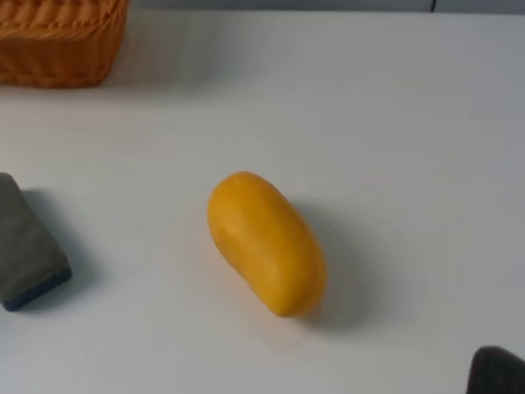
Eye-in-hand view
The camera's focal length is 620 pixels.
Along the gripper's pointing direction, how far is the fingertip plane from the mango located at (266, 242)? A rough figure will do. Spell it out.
Ten inches.

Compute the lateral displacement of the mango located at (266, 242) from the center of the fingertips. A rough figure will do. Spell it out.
Right: two inches.

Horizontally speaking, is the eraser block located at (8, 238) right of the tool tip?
No.

